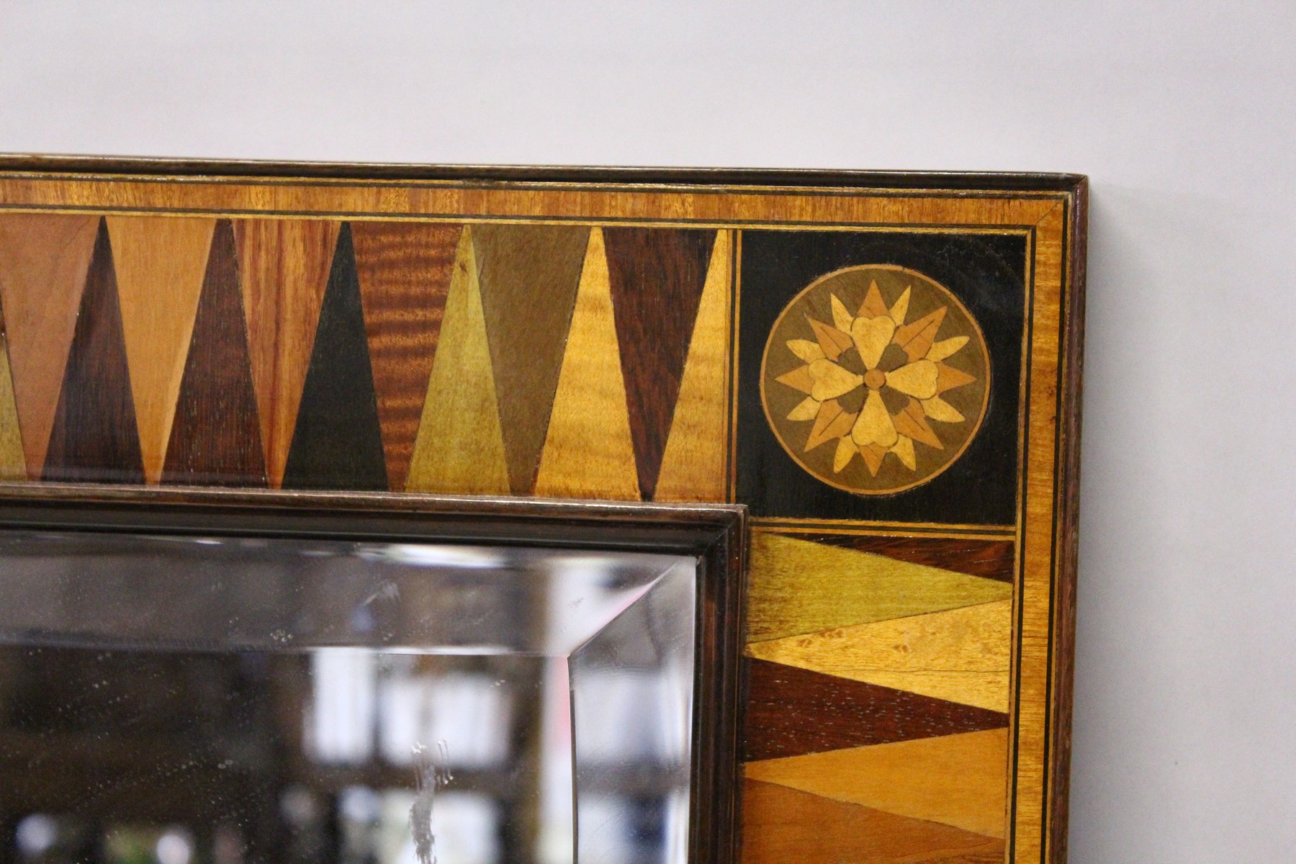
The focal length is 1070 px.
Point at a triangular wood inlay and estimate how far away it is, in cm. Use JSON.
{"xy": [654, 327], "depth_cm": 27.8}
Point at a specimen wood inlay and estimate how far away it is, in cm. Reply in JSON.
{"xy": [590, 399], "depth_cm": 27.9}
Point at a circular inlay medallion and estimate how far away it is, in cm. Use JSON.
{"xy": [875, 379], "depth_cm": 27.5}
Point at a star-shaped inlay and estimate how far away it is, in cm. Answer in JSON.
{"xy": [876, 381], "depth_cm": 27.5}
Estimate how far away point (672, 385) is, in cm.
27.8
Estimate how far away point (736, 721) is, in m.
0.28
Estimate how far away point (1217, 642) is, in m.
0.28
